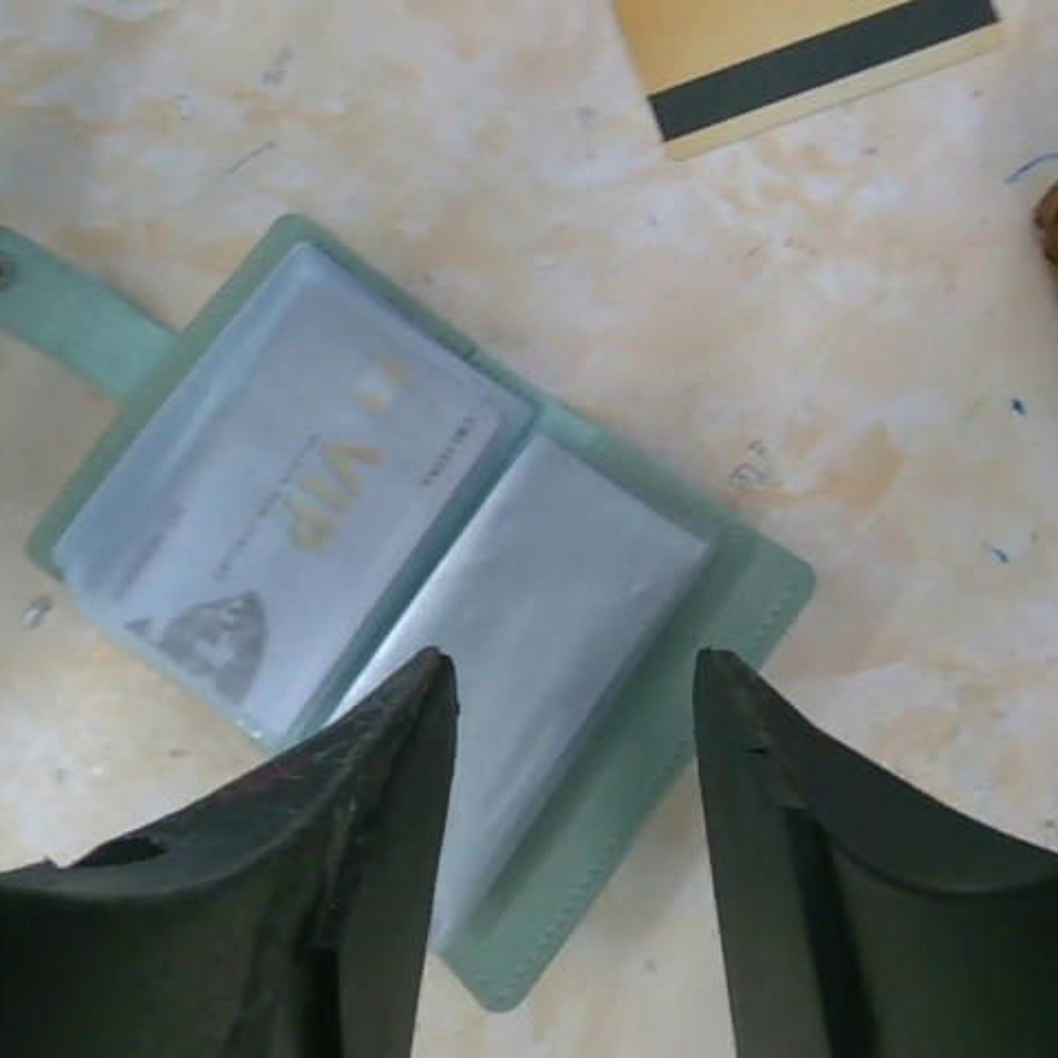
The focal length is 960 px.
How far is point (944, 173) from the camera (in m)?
0.224
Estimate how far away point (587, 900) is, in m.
0.179
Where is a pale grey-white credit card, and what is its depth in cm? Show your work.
Location: (327, 435)
Opposite edges: (163, 666), (413, 327)
Size in the image = √((413 − 163)² + (666 − 327)²) = 421 px
Physical size ≈ 9.3 cm
Distance from the camera = focal length × physical size / size in the image = 960 × 9.3 / 421 = 21.2 cm
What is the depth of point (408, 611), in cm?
20.9
